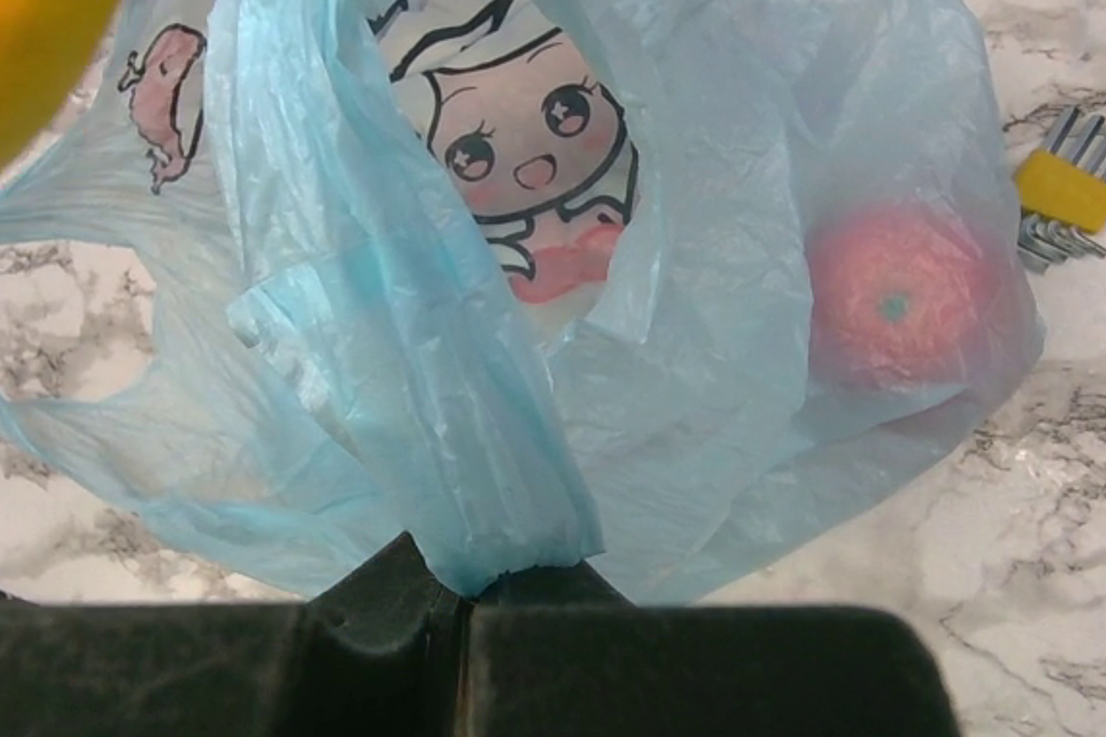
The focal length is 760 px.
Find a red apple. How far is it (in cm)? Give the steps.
Location: (905, 279)
Opposite edges: (908, 206), (908, 387)
Apparent size = 387 - 206 = 181 px
Actual size ~ 6.2 cm
Depth = focal length * actual size / apparent size = 760 * 6.2 / 181 = 26.0 cm
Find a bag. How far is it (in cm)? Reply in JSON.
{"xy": [565, 235], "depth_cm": 36.4}
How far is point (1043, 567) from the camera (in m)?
0.26
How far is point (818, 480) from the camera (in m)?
0.28
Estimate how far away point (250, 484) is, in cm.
31.0
